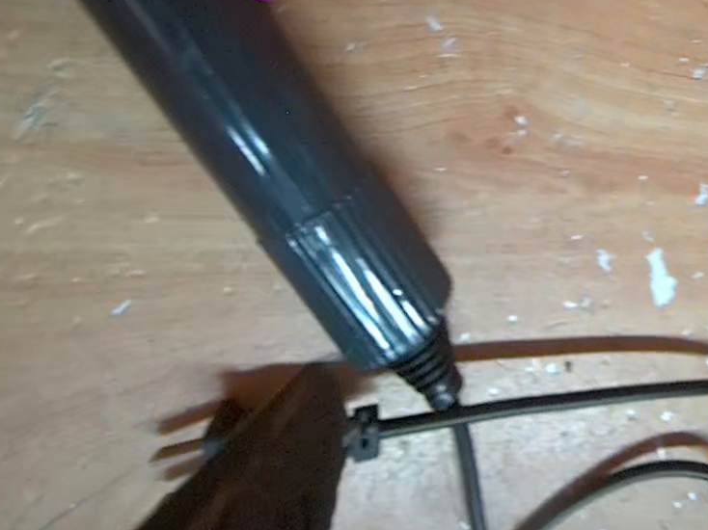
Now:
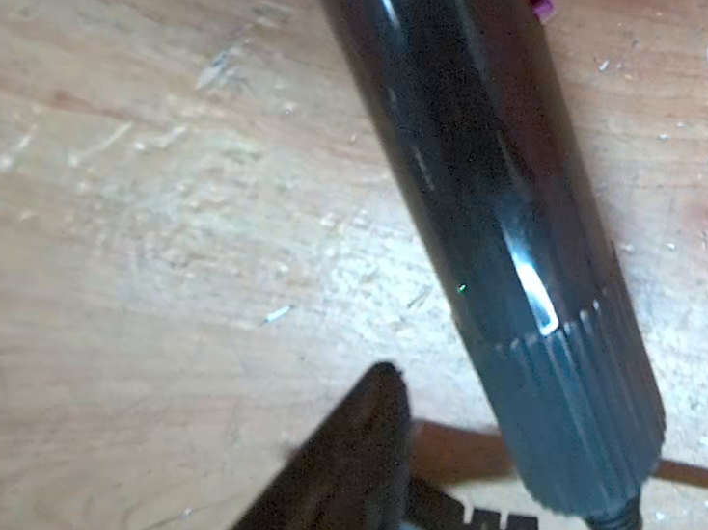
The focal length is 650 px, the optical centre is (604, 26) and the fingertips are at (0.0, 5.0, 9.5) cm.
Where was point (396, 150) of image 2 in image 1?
[187, 137]
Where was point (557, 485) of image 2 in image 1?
[365, 342]
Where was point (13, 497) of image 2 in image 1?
out of view
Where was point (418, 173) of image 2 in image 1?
[201, 145]
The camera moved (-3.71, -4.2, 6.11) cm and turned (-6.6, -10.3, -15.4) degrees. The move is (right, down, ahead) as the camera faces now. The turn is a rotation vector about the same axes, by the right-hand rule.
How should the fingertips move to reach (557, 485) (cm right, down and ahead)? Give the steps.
Same point in image 1: (365, 342)
Lens distortion: small
Corrected for the turn = (365, 342) rotated by (6.6, 10.3, 15.4) degrees = (439, 189)
Shift in y = 189 - 485 = -296 px
Pixels from centre = 189 - 26 = 163 px
Depth = (focal length · move down - pixels from centre · move ahead) / shift = (650 · (-4.2) - 163 · 6.11) / (-296) = (-2730 - 995.93) / (-296) = -3725.93 / (-296) = 12.6 cm
Right of the camera ≈ -0.9 cm
Down from the camera ≈ 8.4 cm
Offset = (right, down, depth) - fingertips = (-0.9, 8.4, 12.6) - (0.0, 5.0, 9.5) = (-0.9, 3.4, 3.1) cm
Between the fingers? no
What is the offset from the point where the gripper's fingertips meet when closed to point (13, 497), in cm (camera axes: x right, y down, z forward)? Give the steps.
Same point in image 1: out of view, so can't triangulate
Depth by eye ≈ 13.7 cm
Right of the camera ≈ -12.5 cm
Down from the camera ≈ 9.3 cm
Offset = (right, down, depth) - fingertips = (-12.5, 9.3, 13.7) - (0.0, 5.0, 9.5) = (-12.5, 4.3, 4.2) cm
Between the fingers? no
